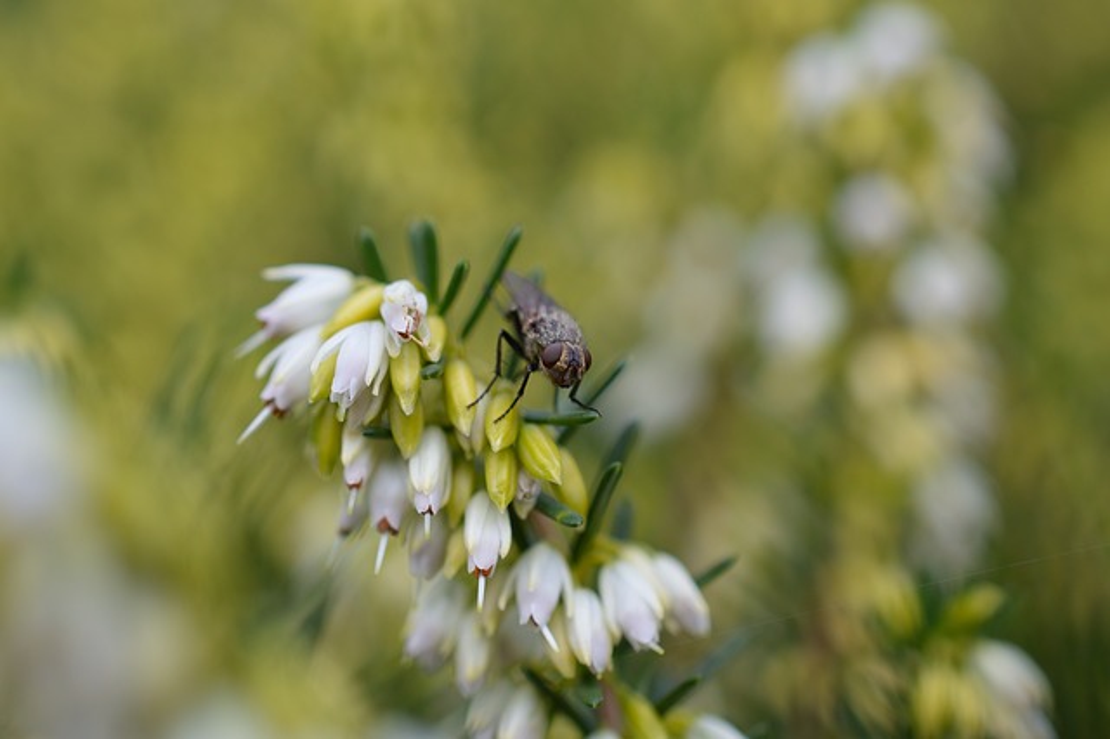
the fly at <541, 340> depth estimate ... 10.3 centimeters.
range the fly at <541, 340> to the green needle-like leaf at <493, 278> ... 0.7 centimeters.
